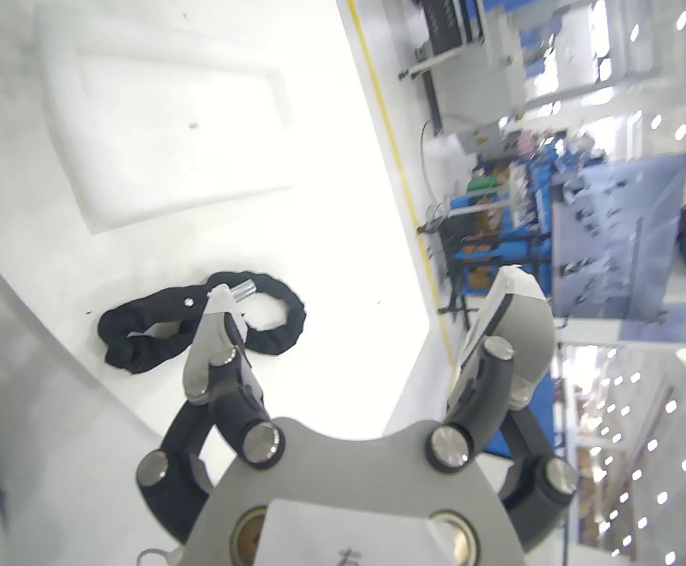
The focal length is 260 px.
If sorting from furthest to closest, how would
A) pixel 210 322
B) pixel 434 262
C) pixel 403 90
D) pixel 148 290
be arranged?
pixel 434 262 > pixel 403 90 > pixel 148 290 > pixel 210 322

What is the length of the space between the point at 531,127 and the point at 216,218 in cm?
435.0

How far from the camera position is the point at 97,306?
20.7cm

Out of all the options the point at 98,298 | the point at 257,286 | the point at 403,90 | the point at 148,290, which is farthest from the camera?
the point at 403,90

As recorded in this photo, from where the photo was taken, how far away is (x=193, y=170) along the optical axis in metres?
0.261

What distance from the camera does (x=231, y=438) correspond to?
0.213ft

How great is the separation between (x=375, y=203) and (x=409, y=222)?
1.855 m

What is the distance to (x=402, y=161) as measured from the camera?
2268mm

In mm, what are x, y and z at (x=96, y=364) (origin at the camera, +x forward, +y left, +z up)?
(206, 227, -83)

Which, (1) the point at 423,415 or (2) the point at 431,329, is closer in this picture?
(1) the point at 423,415

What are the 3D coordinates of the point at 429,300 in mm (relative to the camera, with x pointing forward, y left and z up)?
(2661, -817, -315)

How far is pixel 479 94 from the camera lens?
262.9cm

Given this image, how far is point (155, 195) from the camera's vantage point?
23.4 centimetres

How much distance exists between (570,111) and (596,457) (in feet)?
16.094

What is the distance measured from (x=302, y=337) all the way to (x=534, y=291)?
35.7 centimetres

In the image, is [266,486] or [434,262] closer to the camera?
[266,486]

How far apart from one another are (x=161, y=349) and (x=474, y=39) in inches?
110.69

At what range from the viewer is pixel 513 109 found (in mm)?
2602

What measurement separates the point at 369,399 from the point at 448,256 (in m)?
2.386

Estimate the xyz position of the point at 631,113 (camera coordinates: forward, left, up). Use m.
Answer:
(2.911, -3.452, 1.949)

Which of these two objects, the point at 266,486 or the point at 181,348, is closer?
the point at 266,486

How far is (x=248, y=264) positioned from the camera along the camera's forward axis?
0.327 m

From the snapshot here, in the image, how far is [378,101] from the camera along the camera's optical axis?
1948mm
